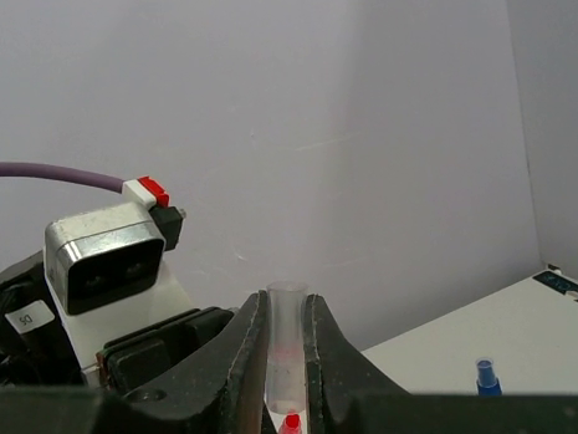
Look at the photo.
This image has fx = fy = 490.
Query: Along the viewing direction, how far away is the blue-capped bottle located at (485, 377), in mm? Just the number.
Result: 463
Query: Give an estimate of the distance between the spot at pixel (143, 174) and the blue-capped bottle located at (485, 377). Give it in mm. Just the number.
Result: 488
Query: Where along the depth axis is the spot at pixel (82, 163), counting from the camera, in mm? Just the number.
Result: 643
